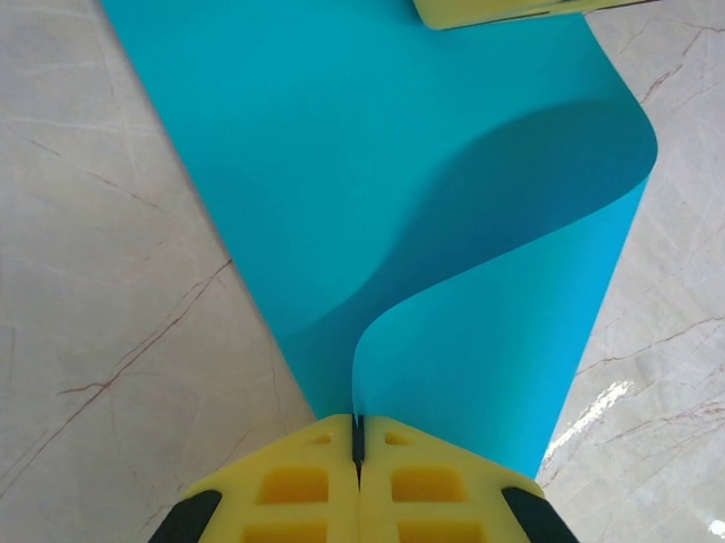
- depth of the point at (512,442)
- The depth is 10.7 cm.
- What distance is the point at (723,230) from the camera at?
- I'd estimate 13.0 cm.
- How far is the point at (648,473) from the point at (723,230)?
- I get 7.6 cm.
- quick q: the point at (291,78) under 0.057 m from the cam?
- No
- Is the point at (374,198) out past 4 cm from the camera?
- Yes
